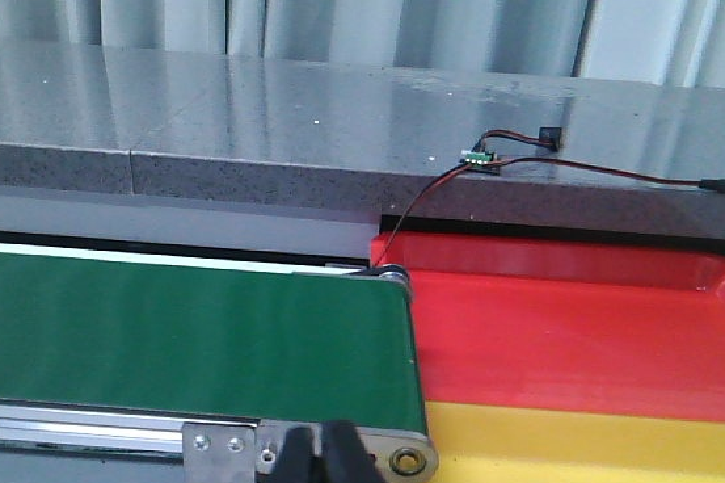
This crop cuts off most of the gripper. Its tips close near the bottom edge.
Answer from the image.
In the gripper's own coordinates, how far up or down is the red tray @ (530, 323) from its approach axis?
down by 12.7 cm
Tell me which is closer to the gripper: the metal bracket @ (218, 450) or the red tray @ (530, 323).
metal bracket
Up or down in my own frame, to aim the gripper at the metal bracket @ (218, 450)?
down
